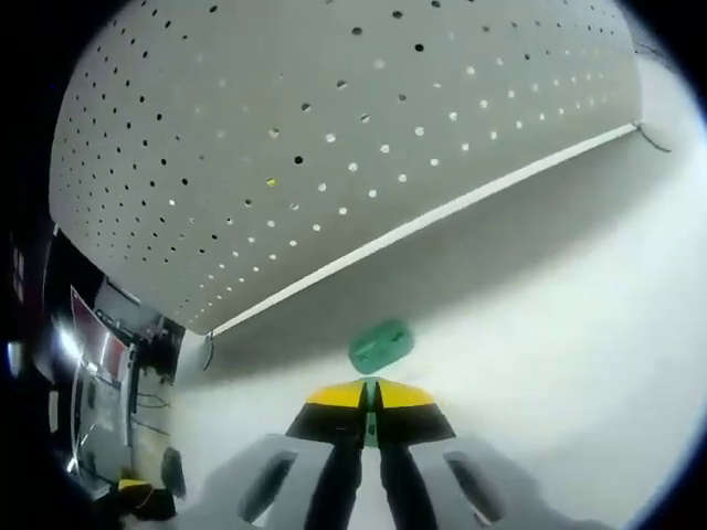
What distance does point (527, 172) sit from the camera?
15.4 cm

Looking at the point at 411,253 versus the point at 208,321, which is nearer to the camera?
the point at 411,253

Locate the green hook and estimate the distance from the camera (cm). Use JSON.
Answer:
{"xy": [381, 346], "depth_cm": 14.8}

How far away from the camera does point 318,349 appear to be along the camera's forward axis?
18.0cm

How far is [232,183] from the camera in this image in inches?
5.40

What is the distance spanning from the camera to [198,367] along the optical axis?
287 mm

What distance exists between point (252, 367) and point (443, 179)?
25.2 centimetres

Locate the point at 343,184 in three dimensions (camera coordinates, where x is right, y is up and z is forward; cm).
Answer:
(-1.7, 6.0, 15.4)

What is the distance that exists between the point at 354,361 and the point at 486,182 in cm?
17.0

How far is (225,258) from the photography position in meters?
0.19

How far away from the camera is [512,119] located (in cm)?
11.8

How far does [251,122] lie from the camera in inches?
4.26

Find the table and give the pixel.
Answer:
[574, 331]

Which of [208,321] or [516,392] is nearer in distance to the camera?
[516,392]

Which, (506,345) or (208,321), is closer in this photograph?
(506,345)

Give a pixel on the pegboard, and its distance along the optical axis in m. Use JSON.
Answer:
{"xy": [331, 144], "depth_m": 0.130}

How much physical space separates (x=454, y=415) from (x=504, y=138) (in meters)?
0.19

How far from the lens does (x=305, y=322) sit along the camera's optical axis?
205mm

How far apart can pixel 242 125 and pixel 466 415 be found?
21.2 cm

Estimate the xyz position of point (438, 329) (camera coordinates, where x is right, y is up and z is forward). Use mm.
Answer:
(44, -36, 138)
